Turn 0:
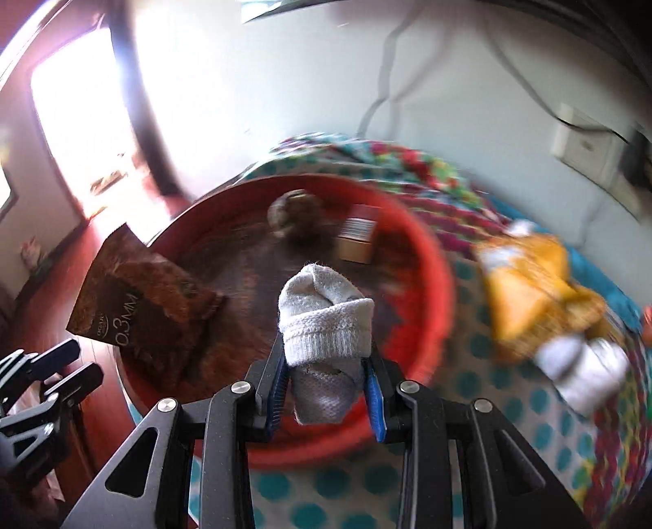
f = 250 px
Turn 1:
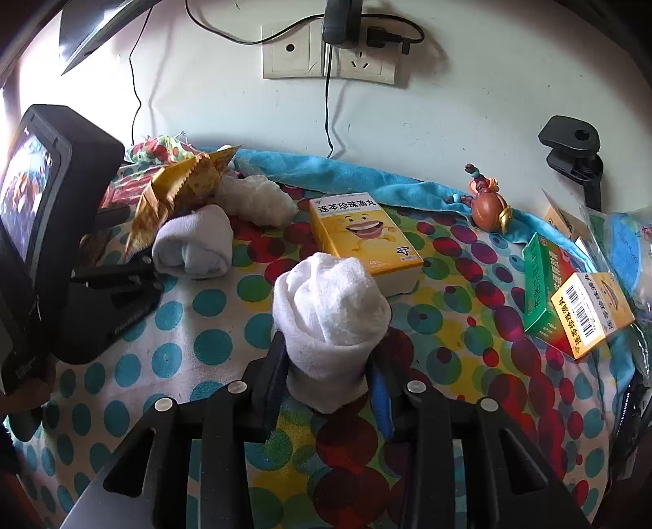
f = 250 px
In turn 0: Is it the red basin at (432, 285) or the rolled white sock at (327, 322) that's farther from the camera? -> The red basin
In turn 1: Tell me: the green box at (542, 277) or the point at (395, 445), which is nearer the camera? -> The point at (395, 445)
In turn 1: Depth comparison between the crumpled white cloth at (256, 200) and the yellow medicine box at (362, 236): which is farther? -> The crumpled white cloth
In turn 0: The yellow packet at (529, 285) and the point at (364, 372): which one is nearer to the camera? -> The point at (364, 372)
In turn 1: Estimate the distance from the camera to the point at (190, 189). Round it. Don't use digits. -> Fifteen centimetres
